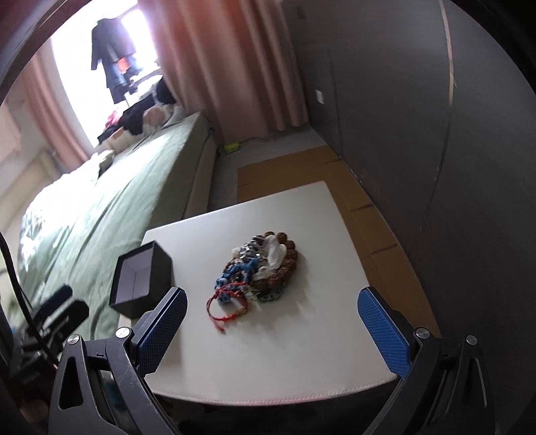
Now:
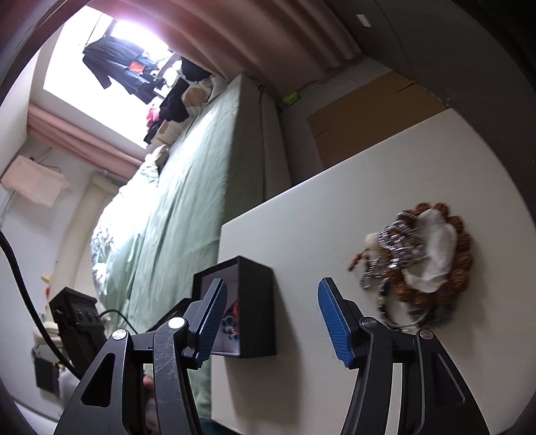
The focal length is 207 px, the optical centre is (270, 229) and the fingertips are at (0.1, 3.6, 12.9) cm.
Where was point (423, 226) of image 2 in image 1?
[267, 244]
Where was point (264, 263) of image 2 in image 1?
[169, 254]
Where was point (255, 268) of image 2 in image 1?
[162, 255]
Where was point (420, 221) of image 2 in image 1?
[265, 241]
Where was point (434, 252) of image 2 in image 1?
[269, 258]
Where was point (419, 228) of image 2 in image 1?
[264, 246]
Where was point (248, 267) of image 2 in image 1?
[158, 254]
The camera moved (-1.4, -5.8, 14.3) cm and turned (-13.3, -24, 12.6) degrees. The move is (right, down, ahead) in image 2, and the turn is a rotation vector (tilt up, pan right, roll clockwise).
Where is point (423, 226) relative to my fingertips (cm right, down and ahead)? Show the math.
In image 1: (267, 244)
Lens distortion: too large to triangulate
Estimated depth ≈ 14.0 cm
Right of the camera ≈ 12.9 cm
Down from the camera ≈ -0.3 cm
From the fingertips = (right, down, depth) − fingertips = (12.9, -0.3, 14.0) − (0.1, 3.6, 12.9) = (12.8, -3.9, 1.1) cm
Between the fingers? no
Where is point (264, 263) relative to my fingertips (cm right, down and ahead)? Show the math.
In image 1: (169, 254)
Lens distortion: too large to triangulate
Estimated depth ≈ 28.1 cm
Right of the camera = (x − centre x) × depth / focal length = (264 − 270) × 28.1 / 207 = -0.8 cm
Down from the camera = (y − centre y) × depth / focal length = (263 − 229) × 28.1 / 207 = 4.6 cm
From the fingertips = (right, down, depth) − fingertips = (-0.8, 4.6, 28.1) − (0.1, 3.6, 12.9) = (-0.9, 1.0, 15.2) cm
Between the fingers? no
